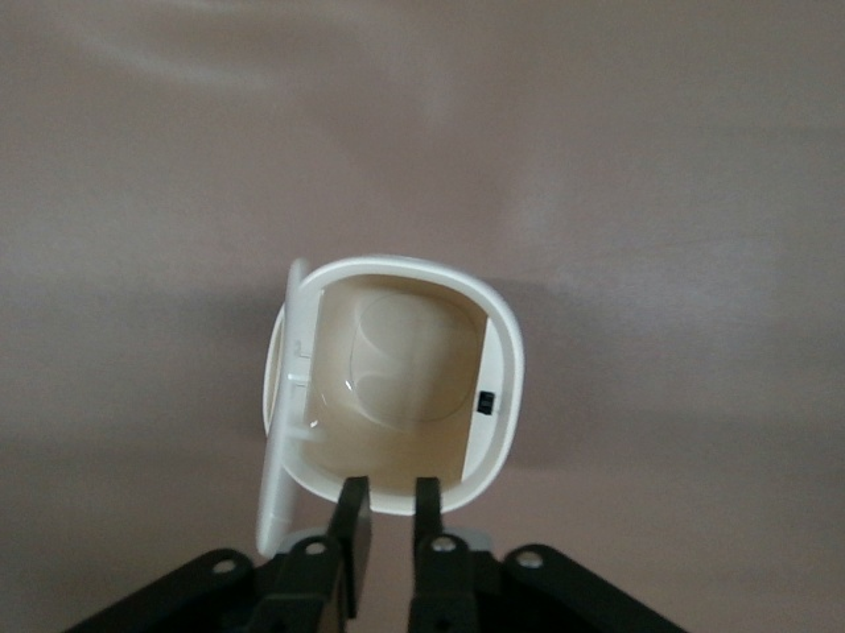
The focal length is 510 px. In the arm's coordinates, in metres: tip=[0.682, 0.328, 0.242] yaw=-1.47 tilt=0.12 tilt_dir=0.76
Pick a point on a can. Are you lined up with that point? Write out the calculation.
Can: pixel (507, 396)
Going straight down, the gripper lands at: (439, 381)
Offset right in the image ≈ 0.041 m
Offset up in the image ≈ 0.009 m, ignoring height (the point only appears below the landing spot because of the viewpoint)
Image right, in the arm's axes = (cos(yaw), sin(yaw)) = (cos(-1.47), sin(-1.47)) = (0.101, -0.995)
Image up, in the arm's axes = (-sin(yaw), cos(yaw)) = (0.995, 0.101)
Move = offset right × image right + offset up × image up = 0.041 × (0.101, -0.995) + 0.009 × (0.995, 0.101) = (0.013, -0.040) m
New position = tip + move = (0.682, 0.328) + (0.013, -0.040) = (0.695, 0.288) m
Distance to move = √(0.013² + (-0.040)²) = 0.042 m
Lined up (within 0.02 m)? 0.042 ≥ 0.02, so no
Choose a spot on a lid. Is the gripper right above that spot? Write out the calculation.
Lid: pixel (280, 455)
Going straight down, the gripper lands at: (439, 381)
Offset right in the image ≈ -0.078 m
Offset up in the image ≈ -0.021 m
Image right, in the arm's axes = (cos(yaw), sin(yaw)) = (cos(-1.47), sin(-1.47)) = (0.101, -0.995)
Image up, in the arm's axes = (-sin(yaw), cos(yaw)) = (0.995, 0.101)
Move = offset right × image right + offset up × image up = -0.078 × (0.101, -0.995) + (-0.021) × (0.995, 0.101) = (-0.029, 0.075) m
New position = tip + move = (0.682, 0.328) + (-0.029, 0.075) = (0.653, 0.403) m
Distance to move = √((-0.029)² + 0.075²) = 0.080 m
Lined up (within 0.02 m)? 0.080 ≥ 0.02, so no
